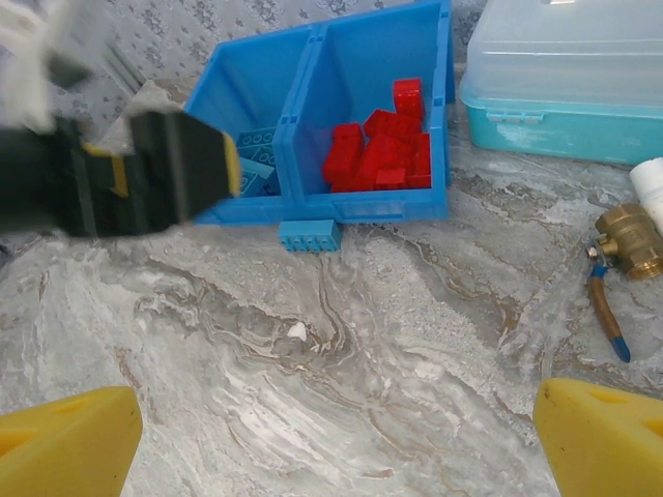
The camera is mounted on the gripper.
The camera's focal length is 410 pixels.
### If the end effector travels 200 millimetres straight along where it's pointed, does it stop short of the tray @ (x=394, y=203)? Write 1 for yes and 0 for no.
1

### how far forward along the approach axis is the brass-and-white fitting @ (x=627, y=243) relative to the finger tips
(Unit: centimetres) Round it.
23 centimetres

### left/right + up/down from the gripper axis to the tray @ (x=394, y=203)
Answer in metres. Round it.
0.06 metres right, then 0.05 metres down

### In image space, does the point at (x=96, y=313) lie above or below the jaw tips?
above

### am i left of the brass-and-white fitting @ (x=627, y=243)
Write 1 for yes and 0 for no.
1

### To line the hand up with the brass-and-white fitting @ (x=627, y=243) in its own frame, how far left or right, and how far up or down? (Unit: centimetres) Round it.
24 centimetres right, then 6 centimetres down

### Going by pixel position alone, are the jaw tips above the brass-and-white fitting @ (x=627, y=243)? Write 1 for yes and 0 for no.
0

